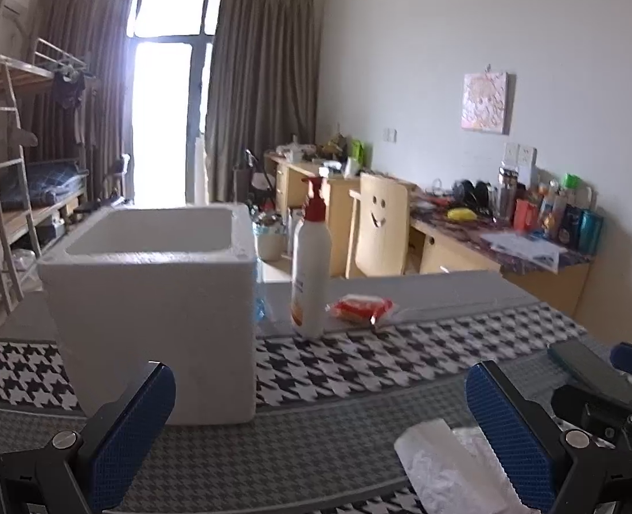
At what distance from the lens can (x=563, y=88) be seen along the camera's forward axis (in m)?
1.025

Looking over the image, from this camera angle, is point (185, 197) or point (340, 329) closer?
point (340, 329)

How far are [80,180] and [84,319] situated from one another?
348.6cm

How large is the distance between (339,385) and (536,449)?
313 millimetres

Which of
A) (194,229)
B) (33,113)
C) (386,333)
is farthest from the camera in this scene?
(33,113)

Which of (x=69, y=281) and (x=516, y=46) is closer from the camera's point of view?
(x=69, y=281)

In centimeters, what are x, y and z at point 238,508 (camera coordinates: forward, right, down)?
(20.9, -5.8, 18.5)

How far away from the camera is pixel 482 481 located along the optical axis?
20.8 centimetres

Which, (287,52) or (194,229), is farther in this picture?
(287,52)

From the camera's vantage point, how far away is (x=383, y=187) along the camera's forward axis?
4.179 ft

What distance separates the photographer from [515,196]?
1.202 metres

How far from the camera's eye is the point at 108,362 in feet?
0.789

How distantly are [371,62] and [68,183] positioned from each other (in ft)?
9.293

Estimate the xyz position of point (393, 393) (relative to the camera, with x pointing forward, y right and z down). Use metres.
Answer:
(0.351, 0.082, 0.145)

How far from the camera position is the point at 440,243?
41.08 inches

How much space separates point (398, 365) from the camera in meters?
0.399

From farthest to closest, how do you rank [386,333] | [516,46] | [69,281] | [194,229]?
[516,46] → [386,333] → [194,229] → [69,281]

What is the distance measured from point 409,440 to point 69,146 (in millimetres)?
4008

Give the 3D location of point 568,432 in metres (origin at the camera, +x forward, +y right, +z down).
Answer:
(0.063, 0.063, 0.043)

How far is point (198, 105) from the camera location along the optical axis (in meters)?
3.471

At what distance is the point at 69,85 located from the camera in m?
2.062

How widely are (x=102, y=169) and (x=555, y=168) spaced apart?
3774 millimetres

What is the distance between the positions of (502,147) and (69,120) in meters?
3.841
